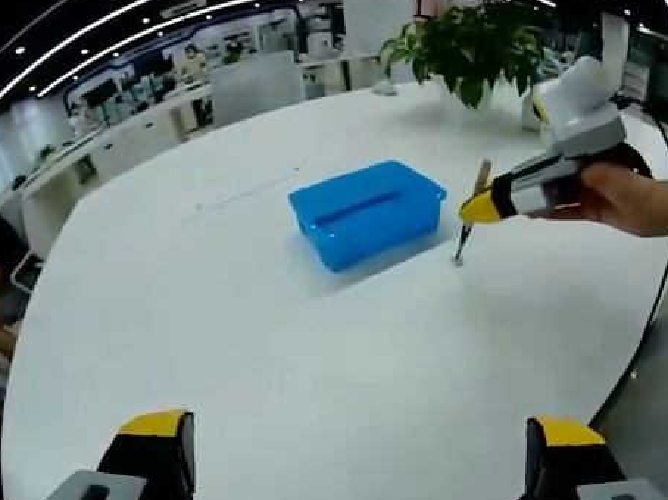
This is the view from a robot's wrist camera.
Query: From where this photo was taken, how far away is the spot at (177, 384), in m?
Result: around 0.269m
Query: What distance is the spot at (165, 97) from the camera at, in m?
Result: around 3.345m
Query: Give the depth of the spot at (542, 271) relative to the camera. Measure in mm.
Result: around 305mm
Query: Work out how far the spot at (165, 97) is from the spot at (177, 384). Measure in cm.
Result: around 431.2cm
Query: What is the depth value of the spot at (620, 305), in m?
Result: around 0.241m
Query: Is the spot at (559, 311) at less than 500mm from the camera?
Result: yes
